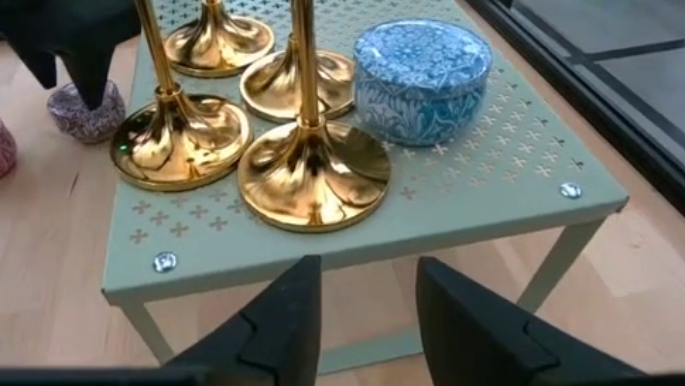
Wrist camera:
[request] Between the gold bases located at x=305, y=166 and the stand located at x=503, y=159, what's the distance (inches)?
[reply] 3.6 in
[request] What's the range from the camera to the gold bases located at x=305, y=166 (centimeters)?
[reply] 18.8 cm
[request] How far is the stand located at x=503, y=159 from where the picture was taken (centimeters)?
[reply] 21.2 cm
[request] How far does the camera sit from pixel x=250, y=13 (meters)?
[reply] 0.318 m
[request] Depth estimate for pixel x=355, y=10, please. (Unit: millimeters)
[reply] 316 mm
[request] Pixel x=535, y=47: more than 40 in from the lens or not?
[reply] no
